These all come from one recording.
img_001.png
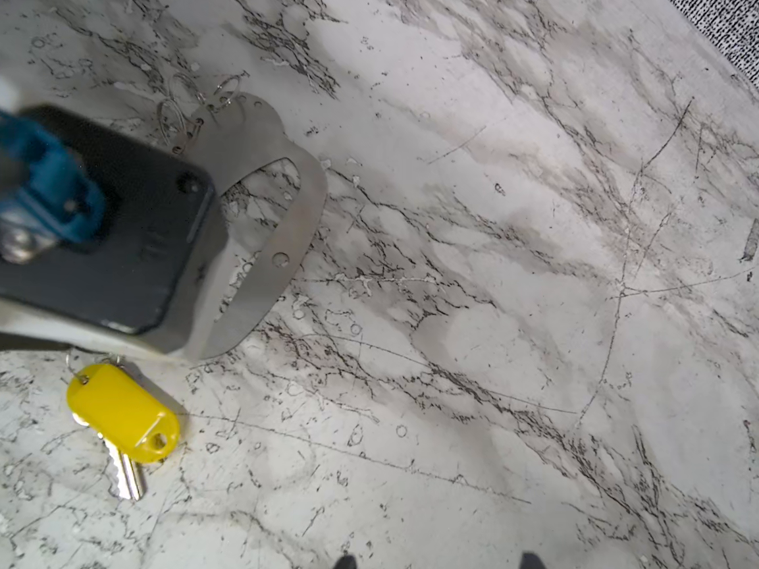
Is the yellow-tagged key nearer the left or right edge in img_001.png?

Left

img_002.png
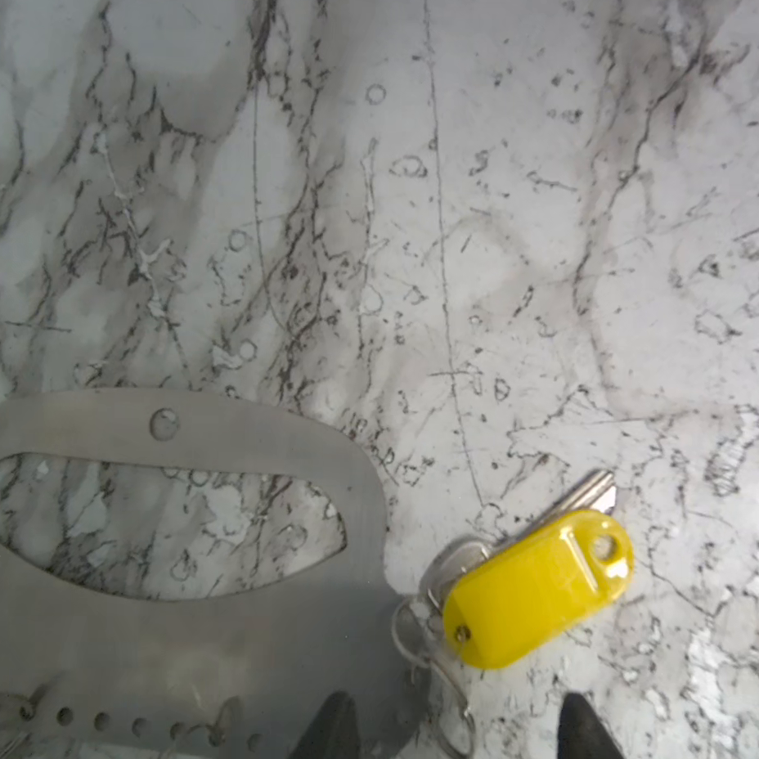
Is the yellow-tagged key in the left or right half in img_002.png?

Right

